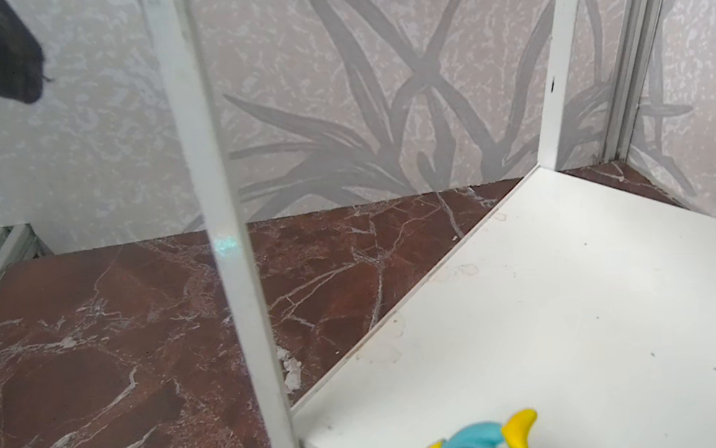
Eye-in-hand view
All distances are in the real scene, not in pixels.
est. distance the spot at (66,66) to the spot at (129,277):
19.8 centimeters.
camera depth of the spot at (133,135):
58.3 centimeters.
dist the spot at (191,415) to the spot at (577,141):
58.0 centimeters.
